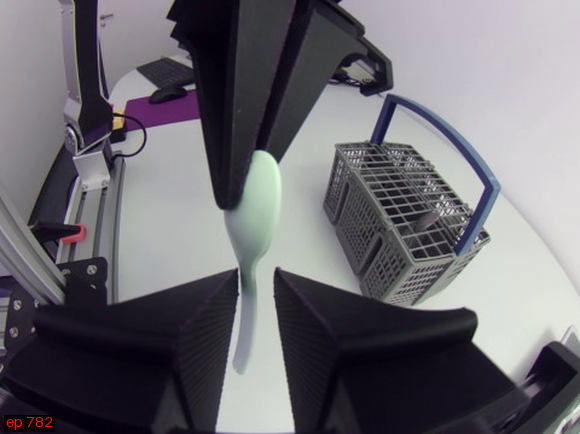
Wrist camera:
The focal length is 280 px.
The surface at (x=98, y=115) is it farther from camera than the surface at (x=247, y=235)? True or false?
True
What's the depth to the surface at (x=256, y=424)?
0.222 metres
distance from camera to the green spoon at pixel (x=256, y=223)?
0.085 metres
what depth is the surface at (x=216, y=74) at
0.092 metres
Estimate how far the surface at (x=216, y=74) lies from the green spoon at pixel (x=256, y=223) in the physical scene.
0.059 metres
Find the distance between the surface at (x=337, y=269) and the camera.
0.379 metres
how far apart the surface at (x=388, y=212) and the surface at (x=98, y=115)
0.428 metres
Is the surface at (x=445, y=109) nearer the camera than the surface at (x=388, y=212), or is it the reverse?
The surface at (x=388, y=212)
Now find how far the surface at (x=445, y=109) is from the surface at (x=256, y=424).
0.909 metres
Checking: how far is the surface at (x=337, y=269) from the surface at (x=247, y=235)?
0.310 metres
